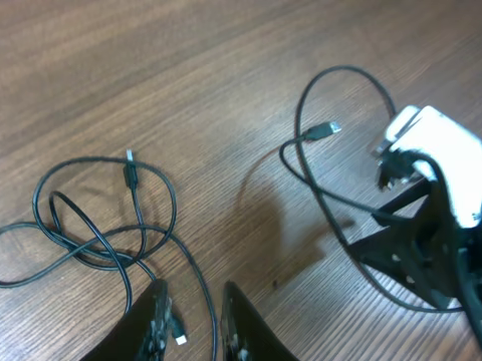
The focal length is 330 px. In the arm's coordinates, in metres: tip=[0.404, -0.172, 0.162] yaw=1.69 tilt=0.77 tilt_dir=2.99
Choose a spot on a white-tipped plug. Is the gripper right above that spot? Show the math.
White-tipped plug: pixel (180, 339)
Going straight down, the gripper lands at: (141, 282)
Gap right in the picture ≈ 0.032 m
Gap up in the picture ≈ -0.042 m
Picture right, in the arm's axes = (cos(yaw), sin(yaw)) = (cos(1.69), sin(1.69)) = (-0.119, 0.993)
Picture up, in the arm's axes = (-sin(yaw), cos(yaw)) = (-0.993, -0.119)
Move = gap right × picture right + gap up × picture up = 0.032 × (-0.119, 0.993) + (-0.042) × (-0.993, -0.119) = (0.038, 0.037) m
Goal = tip + move = (0.404, -0.172) + (0.038, 0.037) = (0.442, -0.135) m
Length of the move = √(0.038² + 0.037²) = 0.053 m
Lined up (within 0.02 m)? 0.053 ≥ 0.02, so no
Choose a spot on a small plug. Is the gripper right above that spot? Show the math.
Small plug: pixel (131, 179)
Going straight down, the gripper lands at: (141, 282)
Gap right in the picture ≈ -0.015 m
Gap up in the picture ≈ 0.079 m
Picture right, in the arm's axes = (cos(yaw), sin(yaw)) = (cos(1.69), sin(1.69)) = (-0.119, 0.993)
Picture up, in the arm's axes = (-sin(yaw), cos(yaw)) = (-0.993, -0.119)
Move = gap right × picture right + gap up × picture up = -0.015 × (-0.119, 0.993) + 0.079 × (-0.993, -0.119) = (-0.077, -0.024) m
Goal = tip + move = (0.404, -0.172) + (-0.077, -0.024) = (0.327, -0.196) m
Length of the move = √((-0.077)² + (-0.024)²) = 0.081 m
Lined up (within 0.02 m)? 0.081 ≥ 0.02, so no
